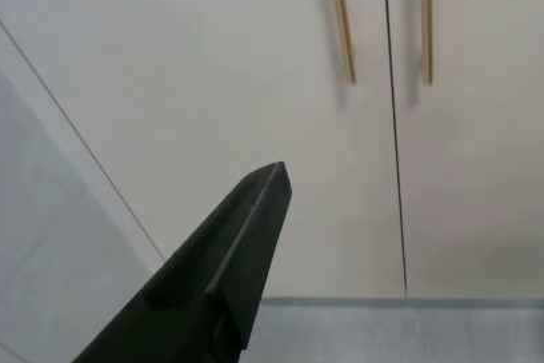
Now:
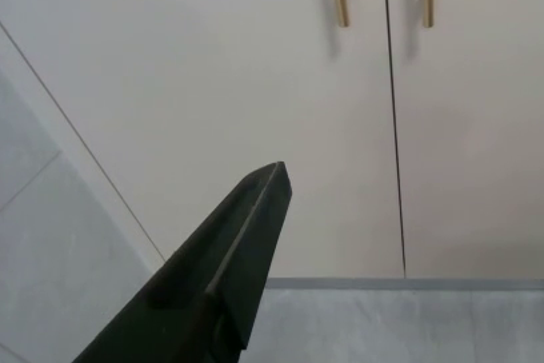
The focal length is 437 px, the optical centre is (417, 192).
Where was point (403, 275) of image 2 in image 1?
[404, 293]
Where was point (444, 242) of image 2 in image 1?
[443, 266]
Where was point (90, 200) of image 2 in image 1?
[109, 229]
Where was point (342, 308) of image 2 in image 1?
[345, 325]
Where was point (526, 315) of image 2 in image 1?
[521, 332]
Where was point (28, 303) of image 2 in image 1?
[56, 329]
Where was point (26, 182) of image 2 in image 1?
[53, 216]
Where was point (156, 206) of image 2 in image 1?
[171, 233]
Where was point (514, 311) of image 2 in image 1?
[509, 328]
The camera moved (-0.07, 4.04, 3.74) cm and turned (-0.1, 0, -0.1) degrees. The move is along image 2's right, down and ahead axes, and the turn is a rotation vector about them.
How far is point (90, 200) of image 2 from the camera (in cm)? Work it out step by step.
Match in image 1: (109, 229)
Lens distortion: small
Corrected for the turn = (109, 229) rotated by (0.1, 0, 0.1) degrees = (109, 228)
Shift in y = 228 - 200 = 28 px
Pixels from centre = 228 - 192 = 36 px
Depth = (focal length * move down - pixels from centre * move ahead) / shift = (437 * 4.04 - 36 * 3.74) / 28 = (1765.48 - 134.64) / 28 = 1630.84 / 28 = 58.2 cm
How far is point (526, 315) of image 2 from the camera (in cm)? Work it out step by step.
Match in image 1: (521, 332)
Lens distortion: small
Corrected for the turn = (521, 332) rotated by (0.1, 0, 0.1) degrees = (521, 331)
Shift in y = 331 - 315 = 16 px
Pixels from centre = 331 - 192 = 139 px
Depth = (focal length * move down - pixels from centre * move ahead) / shift = (437 * 4.04 - 139 * 3.74) / 16 = (1765.48 - 519.86) / 16 = 1245.62 / 16 = 77.9 cm
